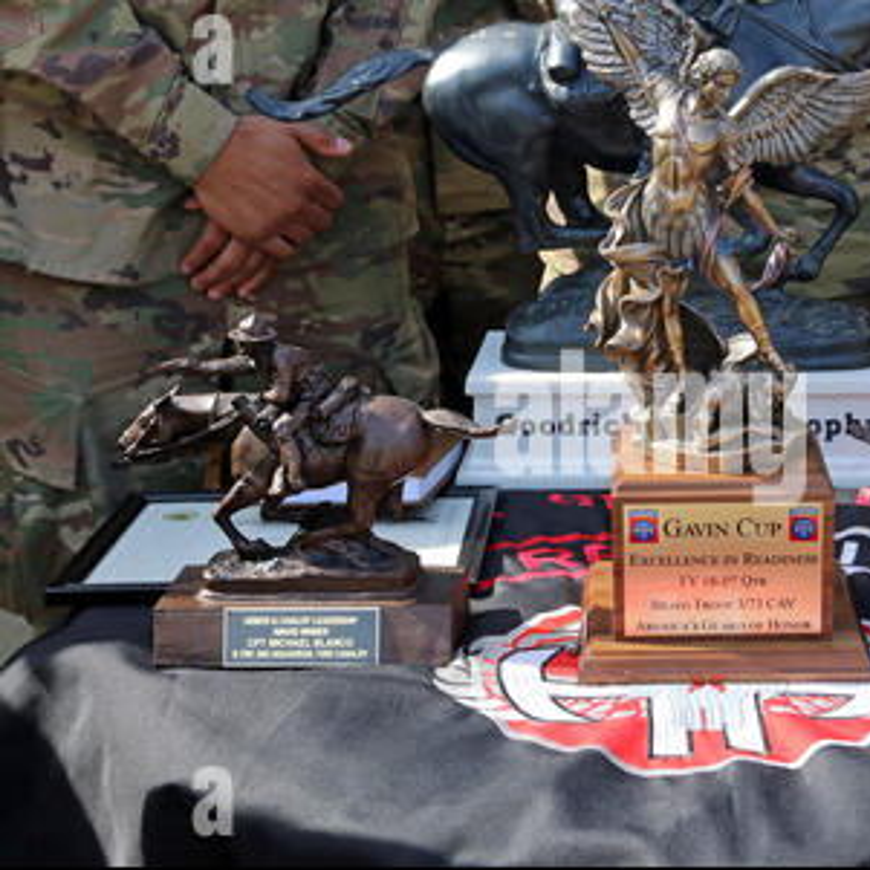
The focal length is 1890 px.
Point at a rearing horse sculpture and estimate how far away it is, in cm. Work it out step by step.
Pixel: (255, 461)
Edges: (119, 449), (495, 435)
Size in the image = √((495 − 119)² + (449 − 435)²) = 376 px
Real size ≈ 25.5 cm
Distance = focal length × real size / size in the image = 1890 × 25.5 / 376 = 128.2 cm
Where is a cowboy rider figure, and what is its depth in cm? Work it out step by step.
Pixel: (281, 391)
Edges: (229, 333), (304, 487)
Size in the image = √((304 − 229)² + (487 − 333)²) = 171 px
Real size ≈ 11.4 cm
Distance = focal length × real size / size in the image = 1890 × 11.4 / 171 = 126.0 cm
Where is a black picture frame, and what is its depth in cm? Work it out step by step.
Pixel: (151, 591)
Edges: (59, 573), (487, 521)
Size in the image = √((487 − 59)² + (573 − 521)²) = 431 px
Real size ≈ 31.0 cm
Distance = focal length × real size / size in the image = 1890 × 31.0 / 431 = 135.9 cm
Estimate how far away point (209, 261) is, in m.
1.720
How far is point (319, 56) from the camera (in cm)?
177.7
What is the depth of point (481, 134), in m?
1.778
